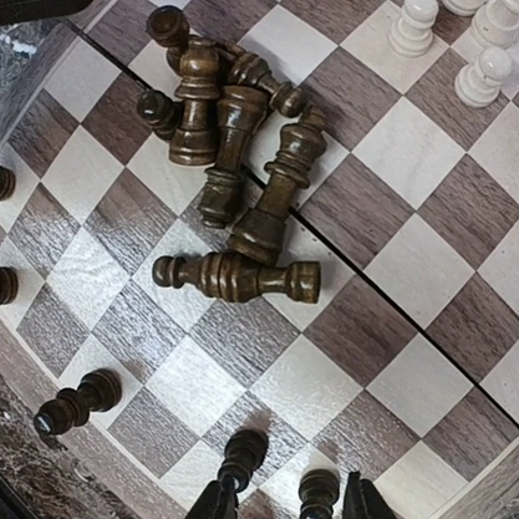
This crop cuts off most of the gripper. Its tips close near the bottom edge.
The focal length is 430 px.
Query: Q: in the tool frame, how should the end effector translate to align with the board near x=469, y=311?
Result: Just 2.5 inches right and 0.6 inches up.
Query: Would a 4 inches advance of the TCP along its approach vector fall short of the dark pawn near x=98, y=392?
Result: no
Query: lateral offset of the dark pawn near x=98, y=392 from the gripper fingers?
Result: I'd say 2.9 inches left.
